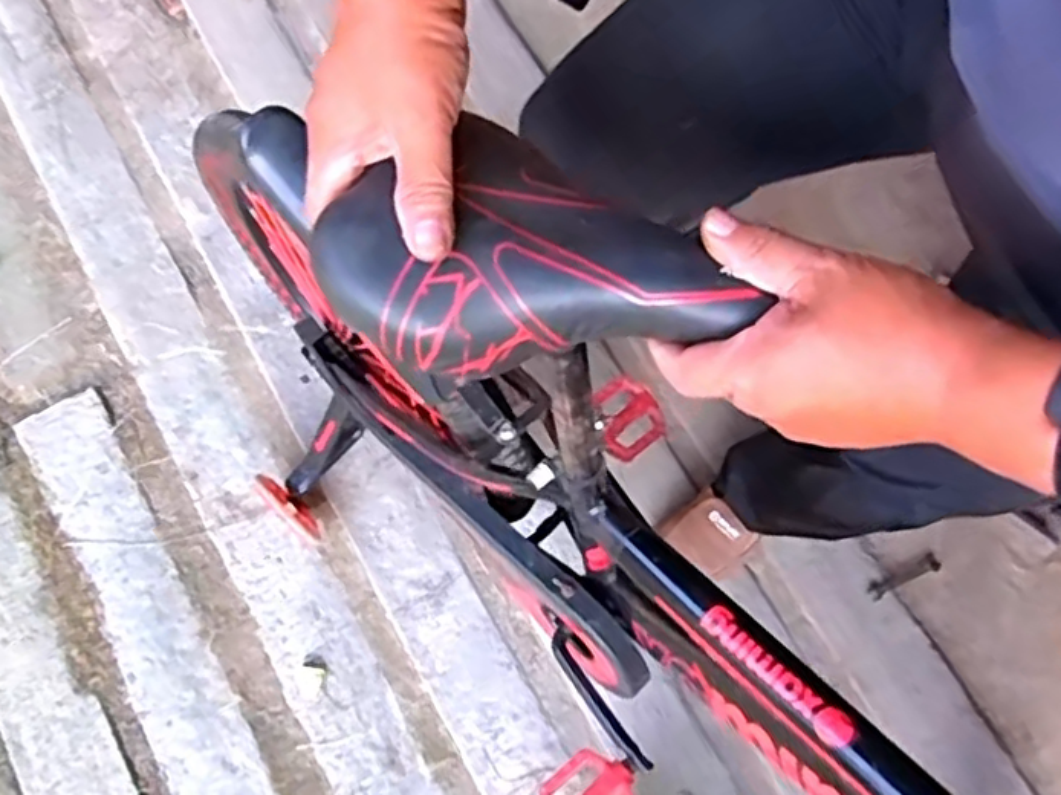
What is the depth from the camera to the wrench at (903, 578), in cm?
112.3
